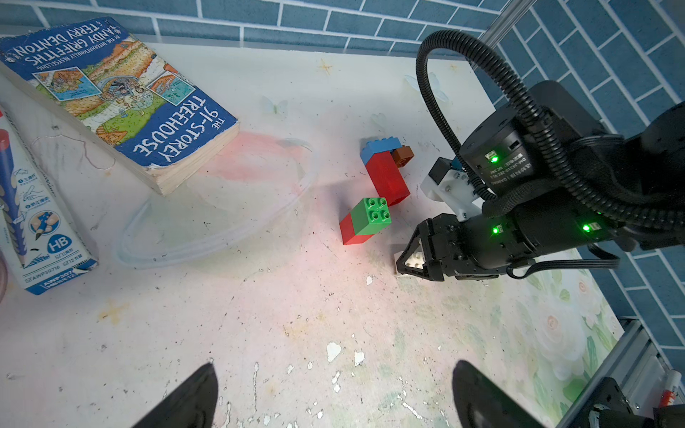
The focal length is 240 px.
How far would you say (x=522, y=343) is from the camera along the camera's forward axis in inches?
15.86

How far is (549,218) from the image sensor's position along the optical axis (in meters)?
0.18

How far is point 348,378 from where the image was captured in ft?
0.95

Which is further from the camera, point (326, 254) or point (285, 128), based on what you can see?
point (285, 128)

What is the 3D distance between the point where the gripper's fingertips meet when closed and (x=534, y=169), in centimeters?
16.9

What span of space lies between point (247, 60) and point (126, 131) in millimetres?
220

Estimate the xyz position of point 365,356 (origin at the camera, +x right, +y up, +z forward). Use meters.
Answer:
(0.038, -0.151, 0.304)

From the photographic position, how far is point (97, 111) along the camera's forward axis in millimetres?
254

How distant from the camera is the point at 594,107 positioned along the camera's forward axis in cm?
52.5

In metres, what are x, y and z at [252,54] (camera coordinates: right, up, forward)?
(-0.137, 0.270, 0.396)

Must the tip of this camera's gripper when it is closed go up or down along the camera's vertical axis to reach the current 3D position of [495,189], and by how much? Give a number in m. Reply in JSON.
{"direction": "up", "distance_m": 0.078}

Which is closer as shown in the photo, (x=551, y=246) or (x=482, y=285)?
(x=551, y=246)

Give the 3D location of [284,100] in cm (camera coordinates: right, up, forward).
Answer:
(-8.2, 19.5, 38.9)

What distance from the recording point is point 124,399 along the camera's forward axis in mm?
218

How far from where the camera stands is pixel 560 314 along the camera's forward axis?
46.1cm

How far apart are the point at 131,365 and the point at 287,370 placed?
0.488ft

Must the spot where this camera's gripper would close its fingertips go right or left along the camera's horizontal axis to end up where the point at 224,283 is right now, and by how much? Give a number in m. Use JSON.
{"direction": "left", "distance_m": 0.127}

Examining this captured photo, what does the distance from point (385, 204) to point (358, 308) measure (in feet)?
0.44

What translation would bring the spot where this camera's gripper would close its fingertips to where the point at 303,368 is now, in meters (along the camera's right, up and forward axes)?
(-0.036, -0.099, 0.180)

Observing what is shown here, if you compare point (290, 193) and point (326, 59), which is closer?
point (290, 193)

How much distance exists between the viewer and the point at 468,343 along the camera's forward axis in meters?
0.36

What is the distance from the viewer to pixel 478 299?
0.40 meters

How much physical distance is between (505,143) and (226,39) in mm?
461

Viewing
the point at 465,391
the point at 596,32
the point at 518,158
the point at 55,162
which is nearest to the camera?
the point at 465,391

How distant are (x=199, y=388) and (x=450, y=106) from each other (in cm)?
64.8

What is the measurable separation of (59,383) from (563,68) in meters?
0.96

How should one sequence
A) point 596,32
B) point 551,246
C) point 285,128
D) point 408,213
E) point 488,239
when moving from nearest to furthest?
point 551,246 < point 488,239 < point 285,128 < point 408,213 < point 596,32
